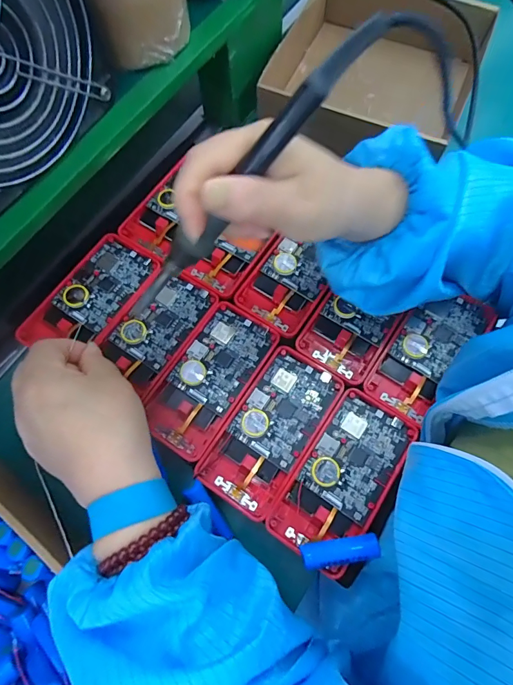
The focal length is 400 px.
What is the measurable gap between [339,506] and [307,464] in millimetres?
36

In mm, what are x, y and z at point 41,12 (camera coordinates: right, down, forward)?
(-119, -183, 221)

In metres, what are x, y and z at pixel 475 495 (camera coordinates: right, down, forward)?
(0.104, 0.073, 0.189)

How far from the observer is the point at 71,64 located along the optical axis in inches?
9.84

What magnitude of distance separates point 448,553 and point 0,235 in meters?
0.320

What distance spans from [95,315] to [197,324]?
3.46 inches

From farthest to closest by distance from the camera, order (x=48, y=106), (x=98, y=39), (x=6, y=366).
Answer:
(x=6, y=366) > (x=98, y=39) > (x=48, y=106)

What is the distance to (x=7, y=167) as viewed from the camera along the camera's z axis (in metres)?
0.248

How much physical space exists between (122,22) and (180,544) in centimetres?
34.1

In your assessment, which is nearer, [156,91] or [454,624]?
[454,624]

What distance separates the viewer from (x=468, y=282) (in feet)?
1.038

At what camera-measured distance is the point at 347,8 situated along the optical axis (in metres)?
0.459

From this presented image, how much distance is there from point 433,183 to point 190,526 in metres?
0.241

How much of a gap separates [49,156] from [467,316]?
0.342 meters

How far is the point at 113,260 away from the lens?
0.357 m

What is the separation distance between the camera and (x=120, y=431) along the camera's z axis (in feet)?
0.780

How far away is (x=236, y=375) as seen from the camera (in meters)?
0.319

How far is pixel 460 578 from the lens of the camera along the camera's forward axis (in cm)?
17.9

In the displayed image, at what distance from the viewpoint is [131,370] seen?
32.1cm

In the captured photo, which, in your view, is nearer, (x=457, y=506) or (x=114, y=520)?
(x=457, y=506)

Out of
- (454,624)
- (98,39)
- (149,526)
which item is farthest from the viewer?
(98,39)

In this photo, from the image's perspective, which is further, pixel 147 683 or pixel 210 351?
pixel 210 351

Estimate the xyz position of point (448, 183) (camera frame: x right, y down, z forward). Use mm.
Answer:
(114, -94, 235)
